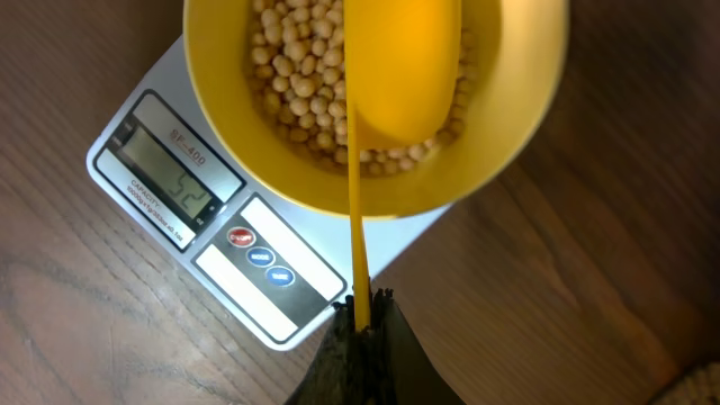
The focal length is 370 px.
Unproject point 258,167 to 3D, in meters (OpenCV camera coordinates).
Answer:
(-0.033, -0.011, 0.122)

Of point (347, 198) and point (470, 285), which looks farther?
point (470, 285)

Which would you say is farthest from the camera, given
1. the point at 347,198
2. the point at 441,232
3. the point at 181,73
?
the point at 441,232

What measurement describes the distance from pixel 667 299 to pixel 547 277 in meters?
0.07

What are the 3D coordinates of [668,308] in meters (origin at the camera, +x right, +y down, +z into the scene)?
(0.178, 0.062, 0.206)

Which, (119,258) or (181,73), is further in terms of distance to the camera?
(119,258)

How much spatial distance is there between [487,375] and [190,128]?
21.4 centimetres

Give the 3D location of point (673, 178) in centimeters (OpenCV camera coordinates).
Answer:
(17.3, -1.2, 19.7)

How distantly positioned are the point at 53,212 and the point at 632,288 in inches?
13.26

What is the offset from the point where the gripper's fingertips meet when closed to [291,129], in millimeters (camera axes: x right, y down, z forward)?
(-26, -64, 54)

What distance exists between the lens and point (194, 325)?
0.22m

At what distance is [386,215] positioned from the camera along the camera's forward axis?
120mm

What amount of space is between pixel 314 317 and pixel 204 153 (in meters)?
0.10

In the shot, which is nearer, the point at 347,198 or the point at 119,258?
the point at 347,198

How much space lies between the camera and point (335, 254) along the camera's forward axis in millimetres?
186

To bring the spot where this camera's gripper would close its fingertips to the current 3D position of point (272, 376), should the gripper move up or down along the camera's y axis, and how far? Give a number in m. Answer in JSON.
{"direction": "down", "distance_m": 0.071}

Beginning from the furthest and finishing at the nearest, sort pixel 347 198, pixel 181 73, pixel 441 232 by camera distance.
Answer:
1. pixel 441 232
2. pixel 181 73
3. pixel 347 198

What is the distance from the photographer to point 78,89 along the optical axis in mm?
202

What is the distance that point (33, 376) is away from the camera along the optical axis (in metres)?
0.22

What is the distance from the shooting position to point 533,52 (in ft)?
0.39

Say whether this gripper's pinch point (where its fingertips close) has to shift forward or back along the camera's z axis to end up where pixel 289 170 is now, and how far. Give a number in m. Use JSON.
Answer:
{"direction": "forward", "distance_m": 0.038}

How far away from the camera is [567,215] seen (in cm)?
20.1

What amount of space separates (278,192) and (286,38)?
0.217 ft

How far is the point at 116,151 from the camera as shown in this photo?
0.19 metres

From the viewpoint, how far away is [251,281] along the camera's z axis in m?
0.19

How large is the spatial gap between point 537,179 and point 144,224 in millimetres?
214

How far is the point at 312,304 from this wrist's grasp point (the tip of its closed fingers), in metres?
0.10
